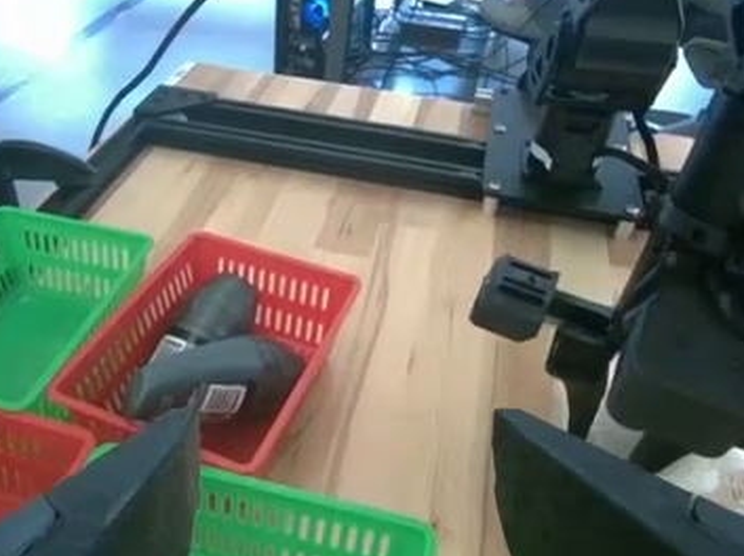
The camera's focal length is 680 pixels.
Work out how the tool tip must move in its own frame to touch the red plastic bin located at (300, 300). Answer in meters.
0.007 m to the left, 0.075 m down and 0.302 m forward.
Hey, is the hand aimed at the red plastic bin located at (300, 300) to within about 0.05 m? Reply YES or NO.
NO.
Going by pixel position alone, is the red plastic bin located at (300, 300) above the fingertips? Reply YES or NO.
YES.
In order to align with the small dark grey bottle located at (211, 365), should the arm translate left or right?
Left.
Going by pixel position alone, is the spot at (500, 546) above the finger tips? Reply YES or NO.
NO.
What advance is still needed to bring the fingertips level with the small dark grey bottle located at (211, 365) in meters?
Approximately 0.209 m.
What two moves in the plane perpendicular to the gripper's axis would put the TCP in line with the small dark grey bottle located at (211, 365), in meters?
0.051 m to the left and 0.078 m down.
